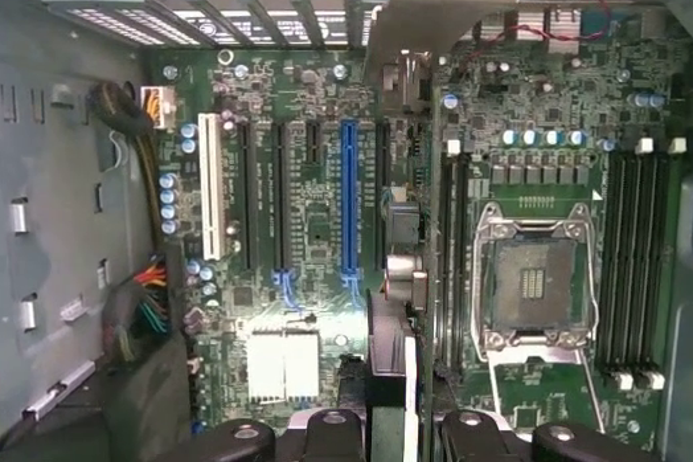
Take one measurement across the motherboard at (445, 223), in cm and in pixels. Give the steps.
True size ~ 31.7 cm
Endpoints: (161, 208), (673, 236)
Size in pixels = sqrt((673 - 161)**2 + (236 - 208)**2) = 513 px
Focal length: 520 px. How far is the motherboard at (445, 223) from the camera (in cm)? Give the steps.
Distance from the camera = focal length * true size / size in pixels = 520 * 31.7 / 513 = 32.1 cm
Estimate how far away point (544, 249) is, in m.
0.324
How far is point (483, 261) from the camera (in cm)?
32.6
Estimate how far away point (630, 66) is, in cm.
31.2
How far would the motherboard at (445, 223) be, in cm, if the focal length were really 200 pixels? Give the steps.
Distance from the camera = focal length * true size / size in pixels = 200 * 31.7 / 513 = 12.4 cm
